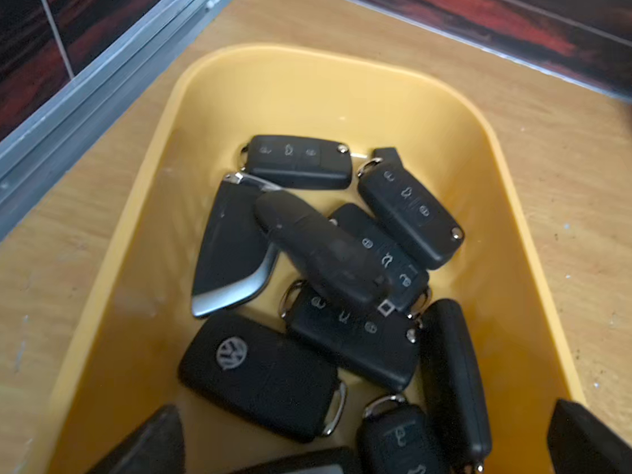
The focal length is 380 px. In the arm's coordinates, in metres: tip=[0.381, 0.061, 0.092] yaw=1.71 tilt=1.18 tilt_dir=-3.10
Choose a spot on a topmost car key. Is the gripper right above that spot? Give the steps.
Topmost car key: pixel (301, 163)
Going straight down, the gripper lands at: (321, 463)
Gap right in the image ≈ -0.023 m
Gap up in the image ≈ 0.148 m
Image right, in the arm's axes = (cos(yaw), sin(yaw)) = (cos(1.71), sin(1.71)) = (-0.139, 0.990)
Image up, in the arm's axes = (-sin(yaw), cos(yaw)) = (-0.990, -0.139)
Move = gap right × image right + gap up × image up = -0.023 × (-0.139, 0.990) + 0.148 × (-0.990, -0.139) = (-0.143, -0.043) m
Goal = tip + move = (0.381, 0.061) + (-0.143, -0.043) = (0.238, 0.018) m
Distance to move = √((-0.143)² + (-0.043)²) = 0.149 m
Lined up (within 0.02 m)? 0.149 ≥ 0.02, so no
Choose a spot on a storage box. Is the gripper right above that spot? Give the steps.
Storage box: pixel (252, 90)
Going straight down, the gripper lands at: (321, 463)
Gap right in the image ≈ -0.056 m
Gap up in the image ≈ 0.169 m
Image right, in the arm's axes = (cos(yaw), sin(yaw)) = (cos(1.71), sin(1.71)) = (-0.139, 0.990)
Image up, in the arm's axes = (-sin(yaw), cos(yaw)) = (-0.990, -0.139)
Move = gap right × image right + gap up × image up = -0.056 × (-0.139, 0.990) + 0.169 × (-0.990, -0.139) = (-0.160, -0.079) m
Goal = tip + move = (0.381, 0.061) + (-0.160, -0.079) = (0.221, -0.018) m
Distance to move = √((-0.160)² + (-0.079)²) = 0.178 m
Lined up (within 0.02 m)? 0.178 ≥ 0.02, so no
